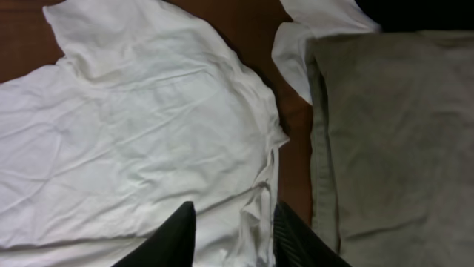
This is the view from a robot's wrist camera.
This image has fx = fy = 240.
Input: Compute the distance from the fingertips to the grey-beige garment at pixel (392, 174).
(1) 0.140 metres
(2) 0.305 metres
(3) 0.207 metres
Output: 3
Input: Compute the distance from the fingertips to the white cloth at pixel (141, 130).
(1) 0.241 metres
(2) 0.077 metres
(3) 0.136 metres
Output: 1
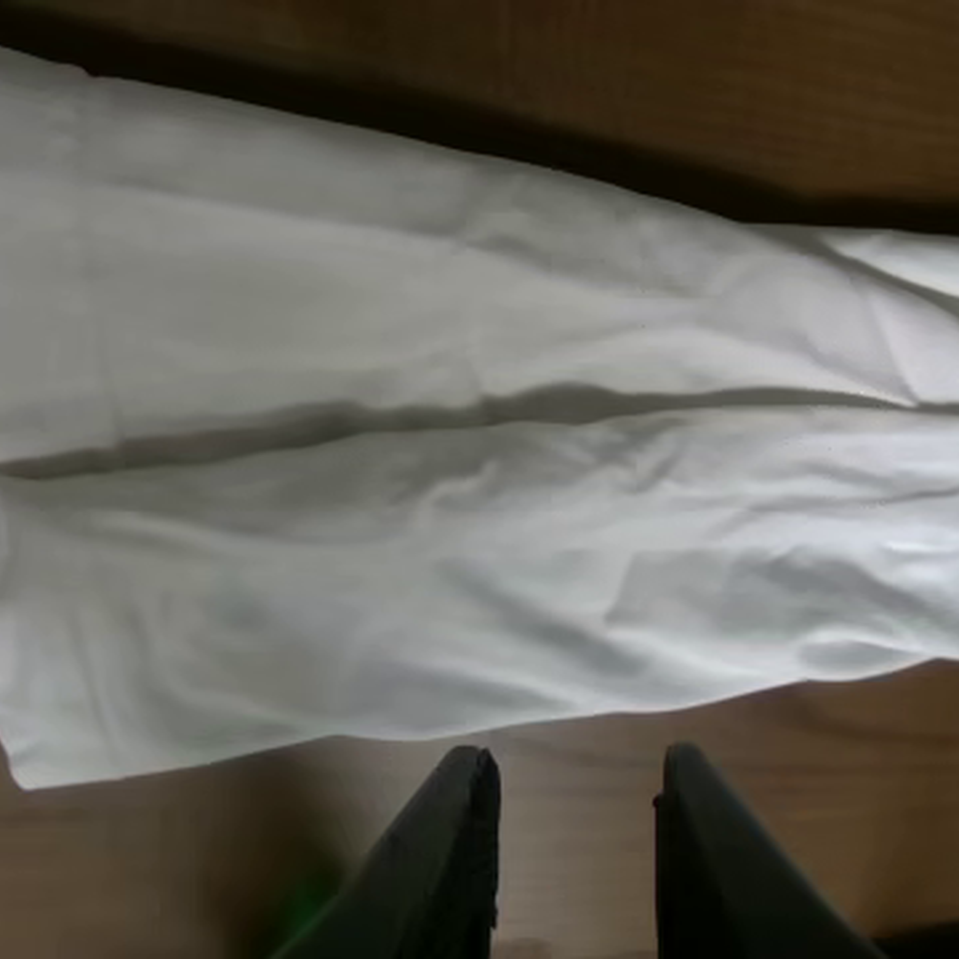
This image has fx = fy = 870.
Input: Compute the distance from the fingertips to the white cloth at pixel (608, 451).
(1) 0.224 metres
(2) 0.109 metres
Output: 2
